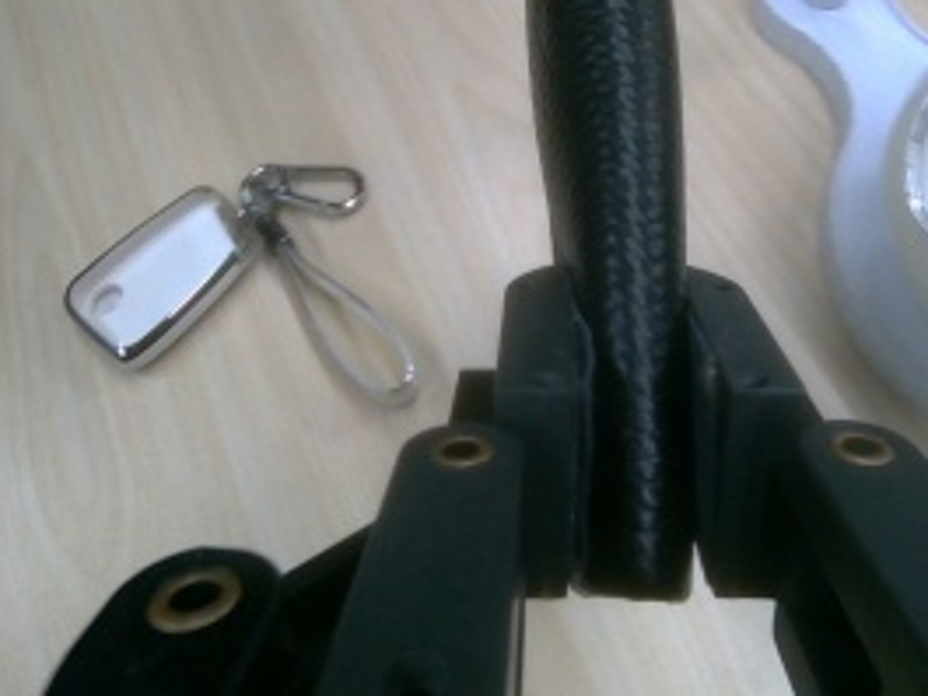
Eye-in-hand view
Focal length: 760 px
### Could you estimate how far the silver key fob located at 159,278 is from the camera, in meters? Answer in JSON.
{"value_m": 0.27}

